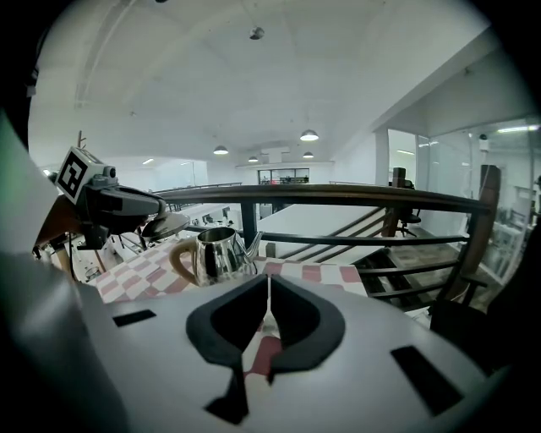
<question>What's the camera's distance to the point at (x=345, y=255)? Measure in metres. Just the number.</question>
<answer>1.91</answer>
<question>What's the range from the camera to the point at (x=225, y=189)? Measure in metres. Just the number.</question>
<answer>0.57</answer>
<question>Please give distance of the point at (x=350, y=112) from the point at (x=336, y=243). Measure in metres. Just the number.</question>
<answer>3.71</answer>
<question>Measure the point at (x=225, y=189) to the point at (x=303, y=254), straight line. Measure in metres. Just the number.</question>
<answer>1.91</answer>
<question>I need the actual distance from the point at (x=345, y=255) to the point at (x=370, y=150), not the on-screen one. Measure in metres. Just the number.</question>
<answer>2.42</answer>
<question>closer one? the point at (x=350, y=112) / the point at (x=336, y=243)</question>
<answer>point at (x=336, y=243)</answer>
